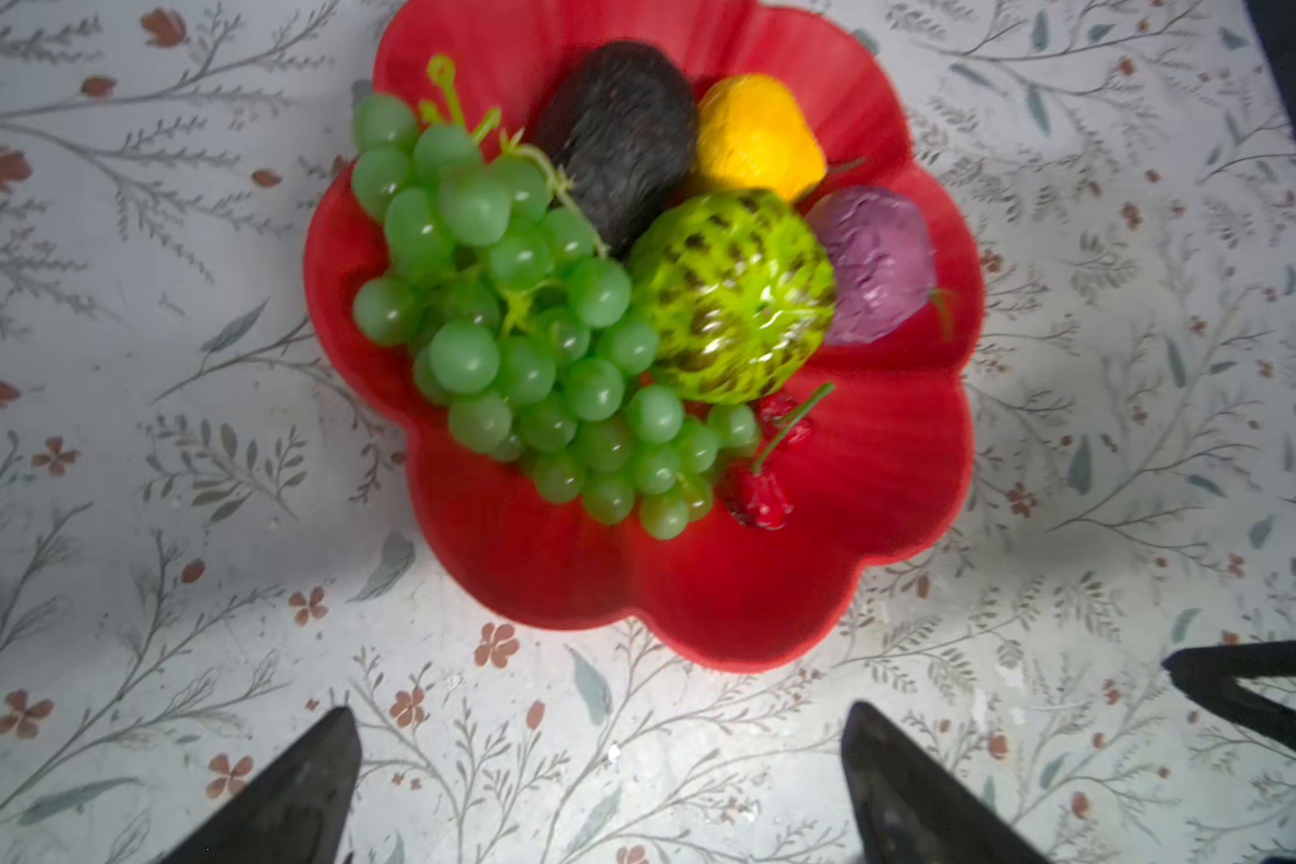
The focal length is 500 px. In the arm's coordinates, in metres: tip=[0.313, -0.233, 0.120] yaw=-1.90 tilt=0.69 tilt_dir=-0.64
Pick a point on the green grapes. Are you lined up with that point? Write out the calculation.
Green grapes: at (525, 333)
Going straight down, the gripper lands at: (526, 638)
Error right in the image ≈ -0.009 m
Error up in the image ≈ 0.093 m
Image right, in the arm's axes = (cos(yaw), sin(yaw)) = (cos(-1.90), sin(-1.90)) = (-0.323, -0.946)
Image up, in the arm's axes = (-sin(yaw), cos(yaw)) = (0.946, -0.323)
Move = error right * image right + error up * image up = -0.009 * (-0.323, -0.946) + 0.093 * (0.946, -0.323) = (0.091, -0.022) m
New position = tip + move = (0.313, -0.233) + (0.091, -0.022) = (0.404, -0.255) m
Length of the move = sqrt(0.091^2 + (-0.022)^2) = 0.094 m
Lined up (within 0.02 m)? 0.094 >= 0.02, so no
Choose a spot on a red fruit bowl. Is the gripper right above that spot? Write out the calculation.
Red fruit bowl: at (733, 604)
Going straight down, the gripper lands at: (526, 638)
Error right in the image ≈ 0.069 m
Error up in the image ≈ 0.013 m
Image right, in the arm's axes = (cos(yaw), sin(yaw)) = (cos(-1.90), sin(-1.90)) = (-0.323, -0.946)
Image up, in the arm's axes = (-sin(yaw), cos(yaw)) = (0.946, -0.323)
Move = error right * image right + error up * image up = 0.069 * (-0.323, -0.946) + 0.013 * (0.946, -0.323) = (-0.010, -0.069) m
New position = tip + move = (0.313, -0.233) + (-0.010, -0.069) = (0.303, -0.302) m
Length of the move = sqrt((-0.010)^2 + (-0.069)^2) = 0.070 m
Lined up (within 0.02 m)? 0.070 >= 0.02, so no
